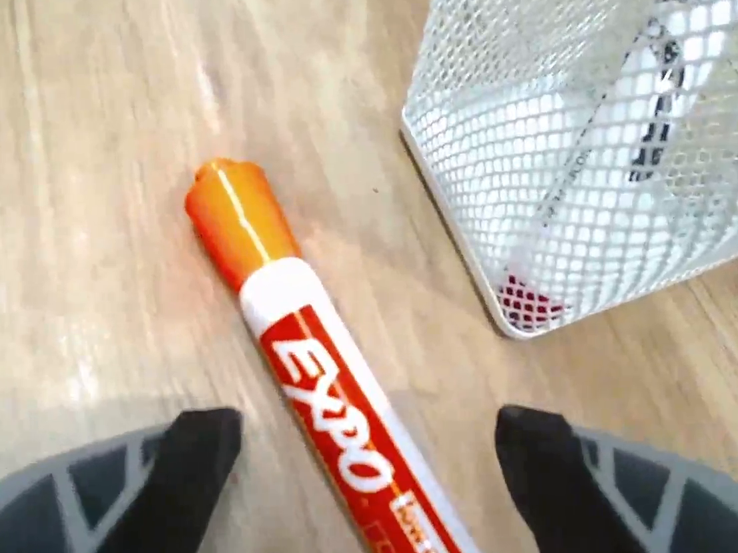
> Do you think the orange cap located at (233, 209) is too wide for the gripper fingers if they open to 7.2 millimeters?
yes
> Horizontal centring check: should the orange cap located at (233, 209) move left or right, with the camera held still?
right
